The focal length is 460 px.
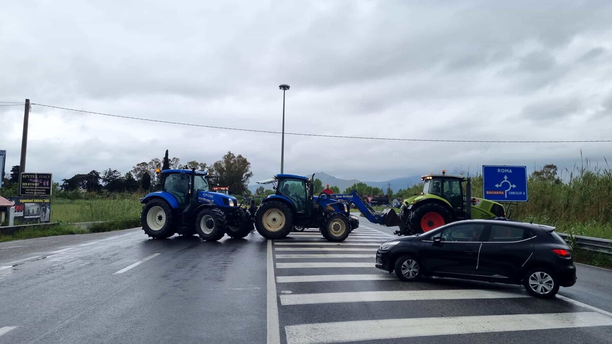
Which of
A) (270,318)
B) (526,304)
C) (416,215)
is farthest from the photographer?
(416,215)

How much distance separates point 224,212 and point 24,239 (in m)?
8.49

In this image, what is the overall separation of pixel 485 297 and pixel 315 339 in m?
4.07

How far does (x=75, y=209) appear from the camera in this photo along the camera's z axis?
34.9 m

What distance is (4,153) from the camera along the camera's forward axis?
1387 inches

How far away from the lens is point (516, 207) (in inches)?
910

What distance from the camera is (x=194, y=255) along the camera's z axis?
1334 centimetres

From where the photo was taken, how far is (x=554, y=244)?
8.53m

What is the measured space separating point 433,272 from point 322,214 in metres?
8.91

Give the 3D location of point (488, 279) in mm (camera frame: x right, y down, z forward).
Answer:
(3565, 2088, 8953)

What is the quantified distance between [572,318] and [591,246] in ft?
27.8

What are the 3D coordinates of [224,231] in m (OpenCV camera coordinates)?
(-3.00, 2.17, 16.83)

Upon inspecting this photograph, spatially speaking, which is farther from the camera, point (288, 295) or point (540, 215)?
point (540, 215)

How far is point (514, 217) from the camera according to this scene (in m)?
23.4

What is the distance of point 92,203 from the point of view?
3155 cm

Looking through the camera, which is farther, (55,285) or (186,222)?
(186,222)

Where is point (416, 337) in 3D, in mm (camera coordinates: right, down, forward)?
(1415, 2125, 5887)

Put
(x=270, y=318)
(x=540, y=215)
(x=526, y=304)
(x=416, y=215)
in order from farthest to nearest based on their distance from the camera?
1. (x=540, y=215)
2. (x=416, y=215)
3. (x=526, y=304)
4. (x=270, y=318)

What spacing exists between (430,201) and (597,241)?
18.3 feet

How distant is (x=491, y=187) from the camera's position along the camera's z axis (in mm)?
19547

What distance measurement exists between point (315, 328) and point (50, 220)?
81.5 ft

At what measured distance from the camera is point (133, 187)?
227 ft

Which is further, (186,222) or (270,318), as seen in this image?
(186,222)
